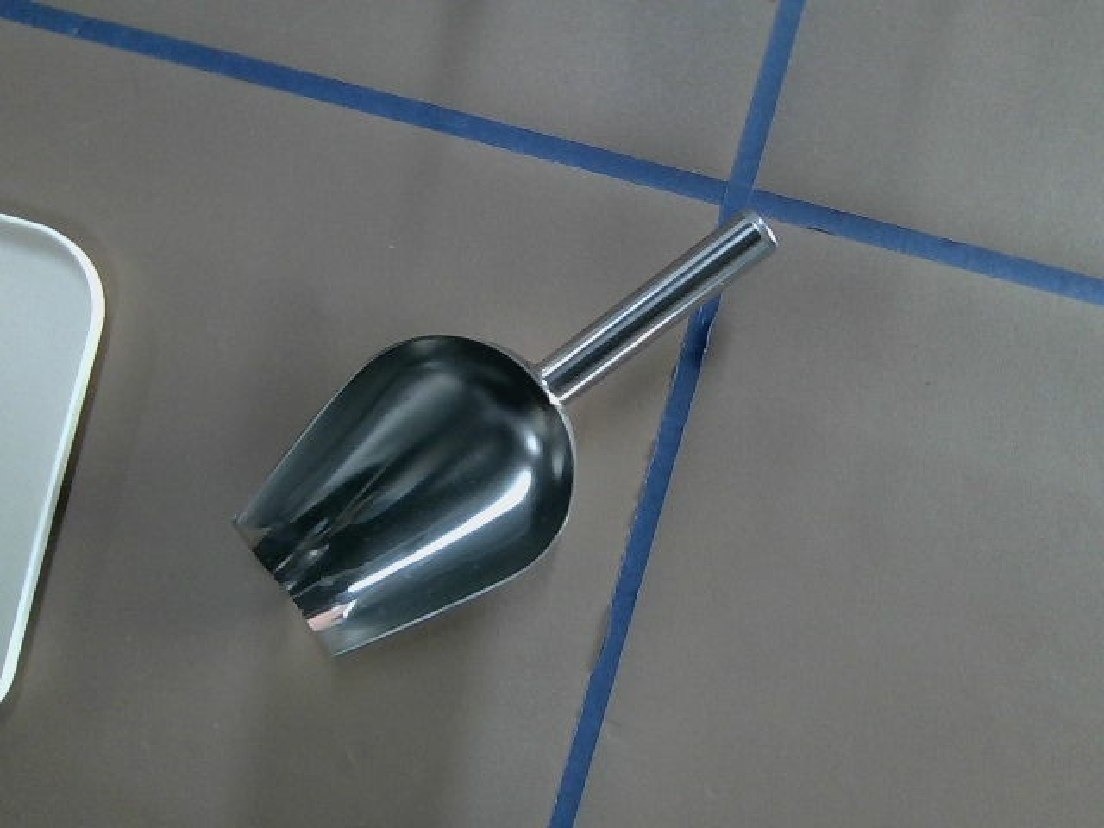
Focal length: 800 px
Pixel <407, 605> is 2.1 centimeters above the work surface.
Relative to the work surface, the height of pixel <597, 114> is 0.0 centimeters.
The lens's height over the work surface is 33.1 centimeters.
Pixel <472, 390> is 3.1 centimeters above the work surface.
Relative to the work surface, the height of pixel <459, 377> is 3.3 centimeters.
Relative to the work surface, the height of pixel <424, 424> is 2.9 centimeters.
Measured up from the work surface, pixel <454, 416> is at 2.9 centimeters.
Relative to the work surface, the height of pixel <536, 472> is 2.9 centimeters.
